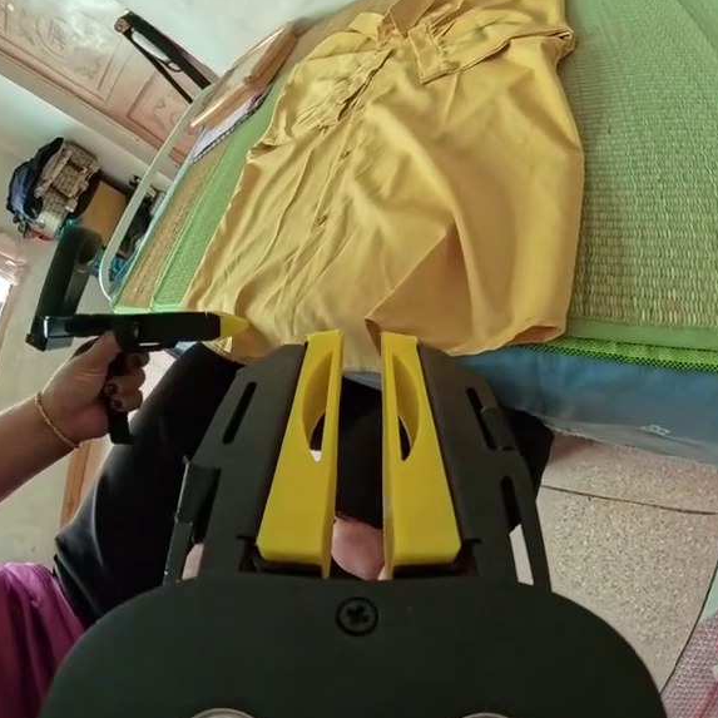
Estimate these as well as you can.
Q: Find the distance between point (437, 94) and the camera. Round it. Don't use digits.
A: fourteen inches
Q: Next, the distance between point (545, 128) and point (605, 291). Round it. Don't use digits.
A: seven inches
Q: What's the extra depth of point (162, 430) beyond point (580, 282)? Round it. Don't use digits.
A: six inches
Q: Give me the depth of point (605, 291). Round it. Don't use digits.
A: eight inches
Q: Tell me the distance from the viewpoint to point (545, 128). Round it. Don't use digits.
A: ten inches
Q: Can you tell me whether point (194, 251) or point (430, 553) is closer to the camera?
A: point (430, 553)
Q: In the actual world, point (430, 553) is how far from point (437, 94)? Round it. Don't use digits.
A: nineteen inches
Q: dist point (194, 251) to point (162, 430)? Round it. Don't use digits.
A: seventeen inches
